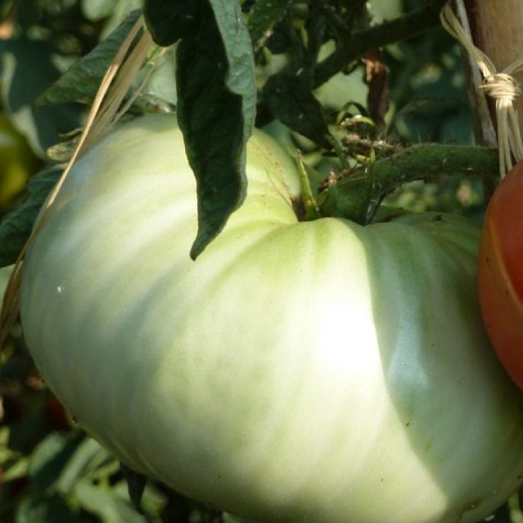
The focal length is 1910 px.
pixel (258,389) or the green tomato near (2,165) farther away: The green tomato near (2,165)
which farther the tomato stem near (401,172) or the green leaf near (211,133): The tomato stem
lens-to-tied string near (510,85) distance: 16.6 inches
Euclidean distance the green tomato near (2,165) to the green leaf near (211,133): 17.3 inches
